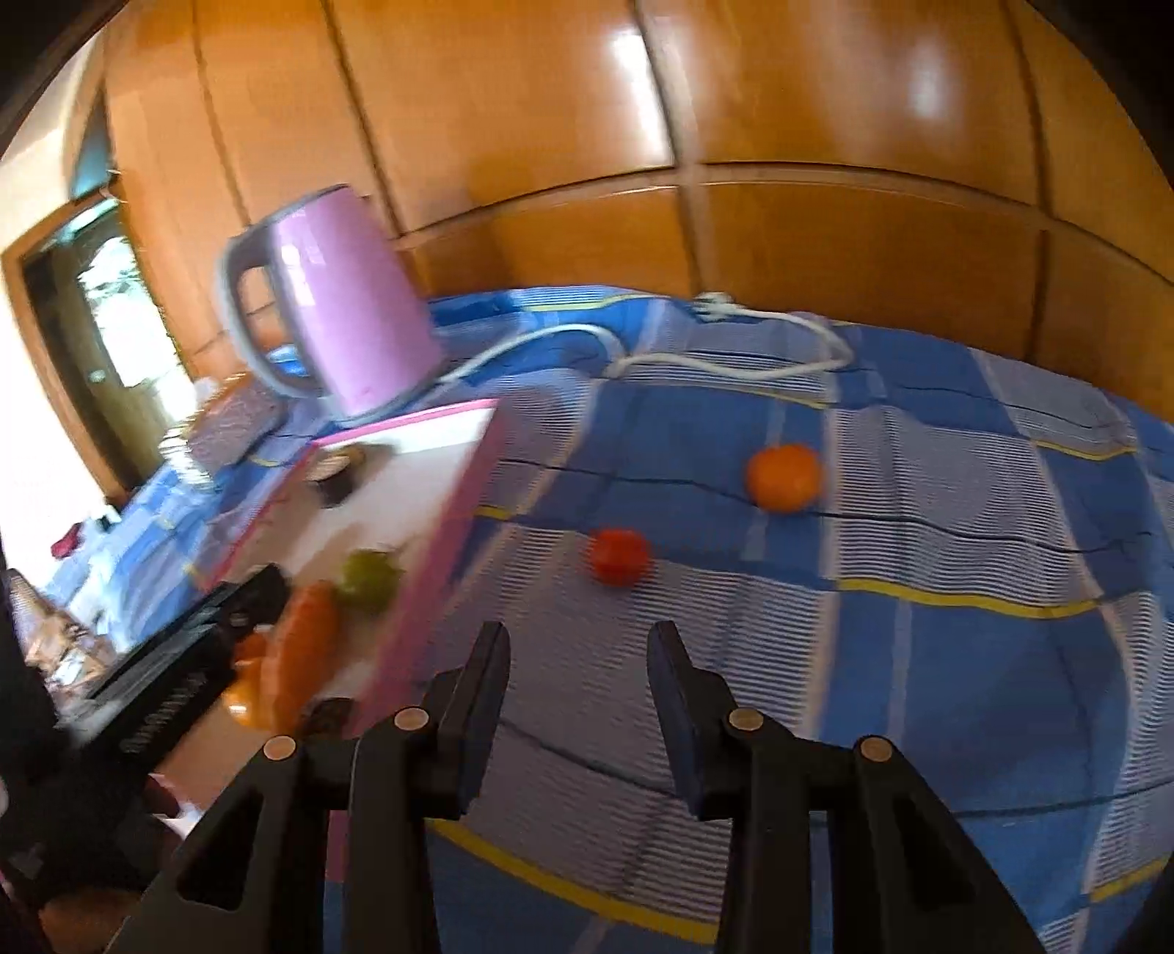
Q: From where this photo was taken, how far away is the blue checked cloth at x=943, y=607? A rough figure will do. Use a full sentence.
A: The blue checked cloth at x=943, y=607 appears at a camera distance of 153 millimeters.
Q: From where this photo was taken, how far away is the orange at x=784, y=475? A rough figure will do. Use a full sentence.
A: The orange at x=784, y=475 appears at a camera distance of 205 millimeters.
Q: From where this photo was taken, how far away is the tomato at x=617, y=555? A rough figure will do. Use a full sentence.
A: The tomato at x=617, y=555 appears at a camera distance of 199 millimeters.
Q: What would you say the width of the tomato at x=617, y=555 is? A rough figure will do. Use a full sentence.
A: The breadth of the tomato at x=617, y=555 is about 28 millimeters.
